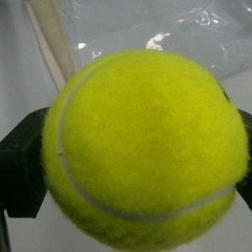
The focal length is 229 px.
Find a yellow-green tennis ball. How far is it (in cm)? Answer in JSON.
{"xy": [144, 146], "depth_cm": 6.5}
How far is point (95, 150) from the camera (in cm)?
6.5
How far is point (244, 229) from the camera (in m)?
0.18
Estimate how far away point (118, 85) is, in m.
0.07
